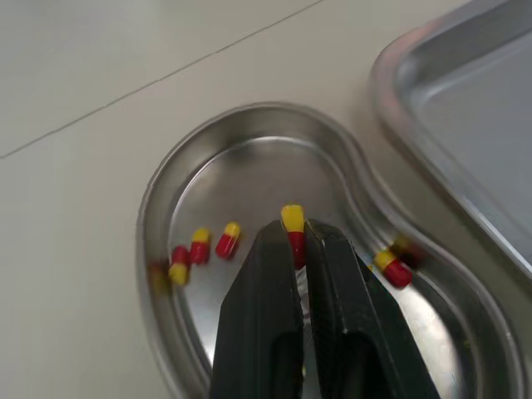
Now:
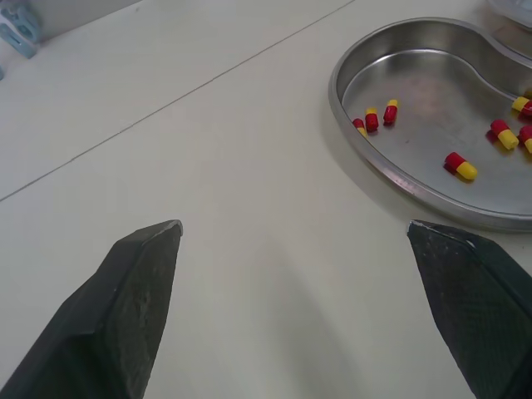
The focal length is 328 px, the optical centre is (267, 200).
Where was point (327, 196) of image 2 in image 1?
[122, 362]
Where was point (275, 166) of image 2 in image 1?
[75, 297]
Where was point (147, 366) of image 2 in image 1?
on the gripper
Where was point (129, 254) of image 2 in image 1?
on the gripper
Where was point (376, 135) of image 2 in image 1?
[206, 269]
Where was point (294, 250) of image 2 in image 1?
out of view
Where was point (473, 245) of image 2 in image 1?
on the gripper
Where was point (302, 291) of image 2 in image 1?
out of view
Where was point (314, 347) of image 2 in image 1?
out of view
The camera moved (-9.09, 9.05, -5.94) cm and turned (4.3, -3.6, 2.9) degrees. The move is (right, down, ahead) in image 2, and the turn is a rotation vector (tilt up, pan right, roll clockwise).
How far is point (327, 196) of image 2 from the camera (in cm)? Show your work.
Same point in image 1: (122, 362)
Lens distortion: small
Corrected for the turn = (122, 362) rotated by (-4.3, 3.6, -2.9) degrees = (150, 396)
Shift in y = 396 − 196 = 200 px
Pixels from centre = 396 − 200 = 196 px
Depth = (focal length × move down − pixels from centre × move ahead) ÷ shift = (328 × 9.05 − 196 × (-5.94)) ÷ 200 = (2968.4 − (-1164.24)) ÷ 200 = 4132.64 ÷ 200 = 20.7 cm
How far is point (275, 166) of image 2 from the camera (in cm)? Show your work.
Same point in image 1: (75, 297)
Lens distortion: small
Corrected for the turn = (75, 297) rotated by (-4.3, 3.6, -2.9) degrees = (103, 330)
Shift in x = 103 − 275 = -172 px
Pixels from centre = 103 − 267 = -164 px
Depth = (focal length × move right − pixels from centre × move ahead) ÷ shift = (328 × (-9.09) − (-164) × (-5.94)) ÷ (-172) = (-2981.52 − 974.16) ÷ (-172) = -3955.68 ÷ (-172) = 23.0 cm
